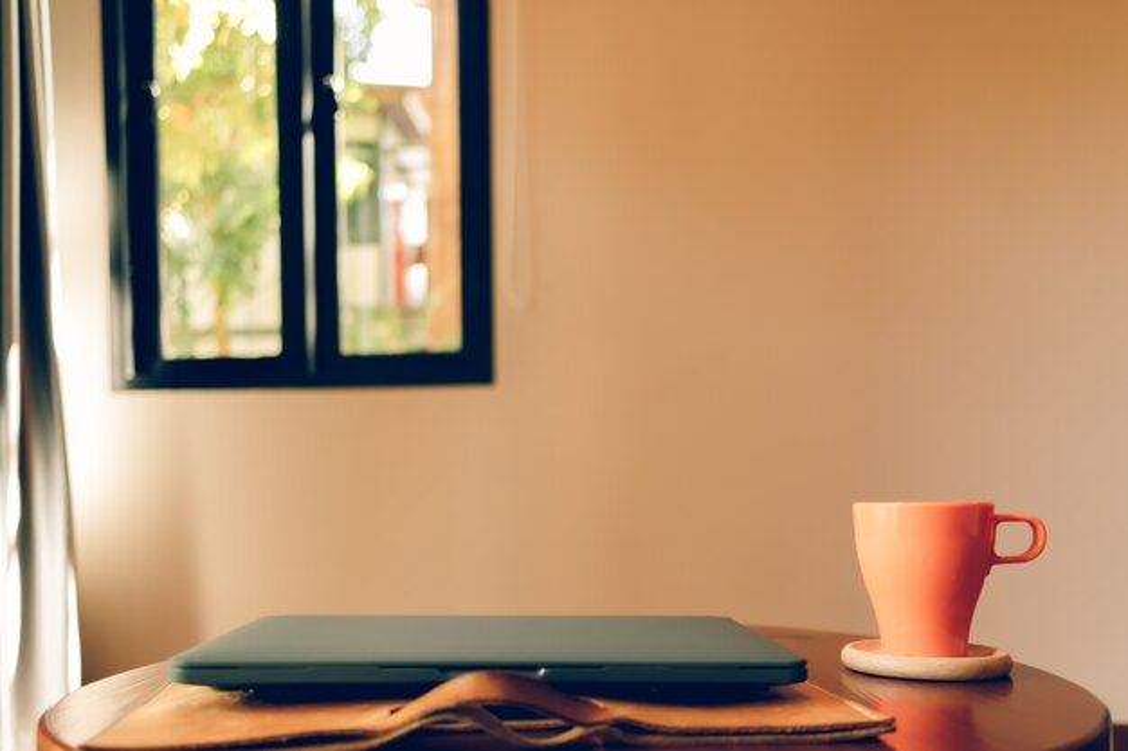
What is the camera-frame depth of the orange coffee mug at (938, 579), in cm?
88.2
